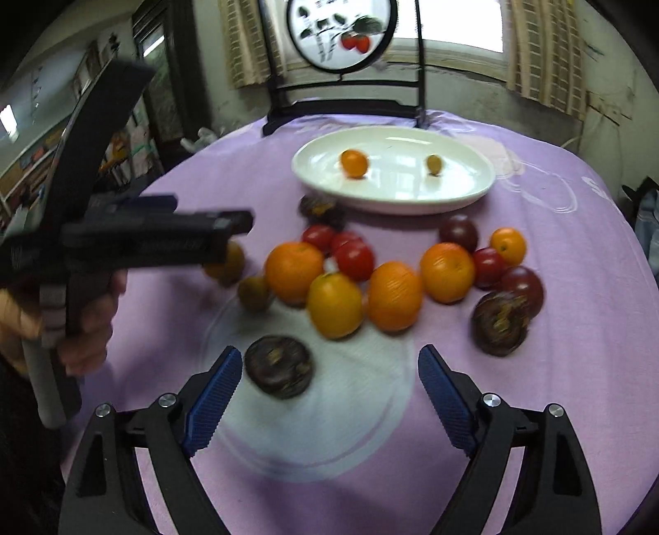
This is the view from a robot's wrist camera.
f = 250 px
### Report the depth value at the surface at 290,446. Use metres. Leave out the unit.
0.125

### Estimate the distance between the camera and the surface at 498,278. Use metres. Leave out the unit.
0.164

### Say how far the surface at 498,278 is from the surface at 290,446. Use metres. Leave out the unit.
0.186

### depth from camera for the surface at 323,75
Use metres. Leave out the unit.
0.905

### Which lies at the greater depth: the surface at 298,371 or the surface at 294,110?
surface at 294,110

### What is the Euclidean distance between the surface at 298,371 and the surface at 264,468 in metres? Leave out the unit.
0.066

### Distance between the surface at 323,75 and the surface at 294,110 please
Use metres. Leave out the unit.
0.682

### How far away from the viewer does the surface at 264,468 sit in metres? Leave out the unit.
0.116

